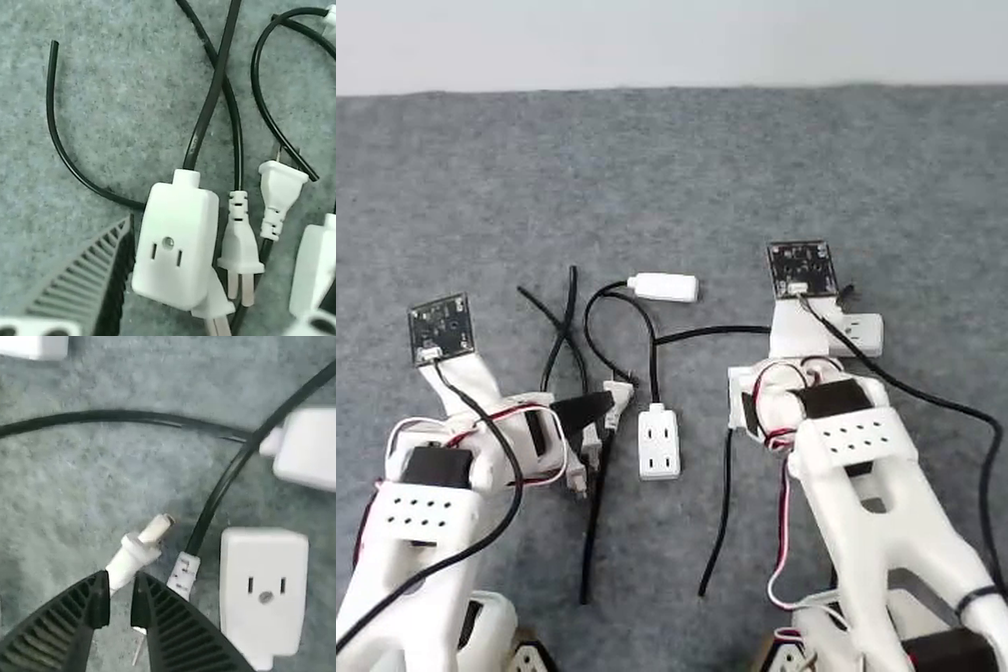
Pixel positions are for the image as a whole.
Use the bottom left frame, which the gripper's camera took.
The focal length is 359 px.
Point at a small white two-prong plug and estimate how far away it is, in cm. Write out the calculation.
Position in the image: (135, 551)
Opposite edges: (123, 536), (149, 564)
Span in the image = √((149 − 123)² + (564 − 536)²) = 38 px
Physical span ≈ 1.7 cm
Depth = focal length × physical span / span in the image = 359 × 1.7 / 38 = 16.1 cm
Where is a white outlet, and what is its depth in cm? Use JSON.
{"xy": [265, 590], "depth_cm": 14.5}
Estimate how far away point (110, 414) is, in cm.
17.2
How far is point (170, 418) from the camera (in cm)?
17.0
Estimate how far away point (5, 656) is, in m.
0.088
